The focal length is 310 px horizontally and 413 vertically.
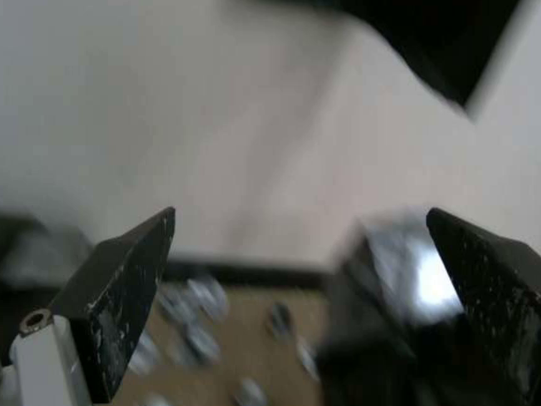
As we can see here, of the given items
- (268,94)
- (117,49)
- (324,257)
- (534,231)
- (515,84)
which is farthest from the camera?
(534,231)

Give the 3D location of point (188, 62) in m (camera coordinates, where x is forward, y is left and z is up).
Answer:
(0.352, 0.093, 0.121)

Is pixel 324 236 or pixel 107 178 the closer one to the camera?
pixel 107 178

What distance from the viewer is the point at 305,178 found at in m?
0.49

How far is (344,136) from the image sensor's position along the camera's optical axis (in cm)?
46.1

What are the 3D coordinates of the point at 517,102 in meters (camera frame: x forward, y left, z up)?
(0.496, -0.407, 0.124)

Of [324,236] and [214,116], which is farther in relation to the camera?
[324,236]

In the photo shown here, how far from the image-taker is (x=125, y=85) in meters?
0.35

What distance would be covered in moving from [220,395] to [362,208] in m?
0.34

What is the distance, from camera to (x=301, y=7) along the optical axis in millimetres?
344

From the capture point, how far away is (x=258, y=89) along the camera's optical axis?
1.276ft

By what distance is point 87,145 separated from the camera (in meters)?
0.38

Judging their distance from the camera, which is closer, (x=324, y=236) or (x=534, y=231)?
(x=324, y=236)

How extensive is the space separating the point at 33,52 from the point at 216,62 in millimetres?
185

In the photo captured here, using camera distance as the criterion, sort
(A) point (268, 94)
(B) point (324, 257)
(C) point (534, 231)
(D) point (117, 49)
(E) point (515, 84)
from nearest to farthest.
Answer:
(D) point (117, 49) < (A) point (268, 94) < (E) point (515, 84) < (B) point (324, 257) < (C) point (534, 231)

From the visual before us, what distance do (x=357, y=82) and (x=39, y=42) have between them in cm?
36.5

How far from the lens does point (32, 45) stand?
1.017 ft

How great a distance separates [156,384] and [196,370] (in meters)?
0.06

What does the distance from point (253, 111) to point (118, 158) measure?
0.18 m

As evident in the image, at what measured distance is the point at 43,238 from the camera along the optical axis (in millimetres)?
384

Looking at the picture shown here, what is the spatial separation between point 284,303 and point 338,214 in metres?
0.16

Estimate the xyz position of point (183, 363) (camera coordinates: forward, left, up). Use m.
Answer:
(0.450, 0.129, -0.179)

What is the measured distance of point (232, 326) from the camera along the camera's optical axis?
0.51 metres
